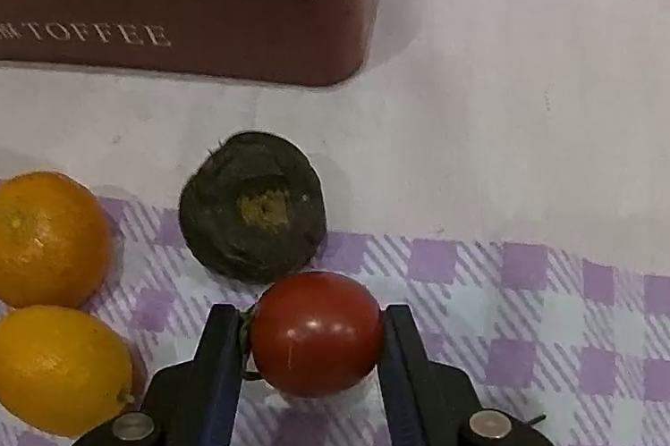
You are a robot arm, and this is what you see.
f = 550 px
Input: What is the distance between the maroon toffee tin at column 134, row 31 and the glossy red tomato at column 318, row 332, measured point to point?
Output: 117 mm
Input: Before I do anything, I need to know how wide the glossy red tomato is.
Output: 27 mm
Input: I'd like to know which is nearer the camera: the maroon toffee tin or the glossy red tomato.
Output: the glossy red tomato
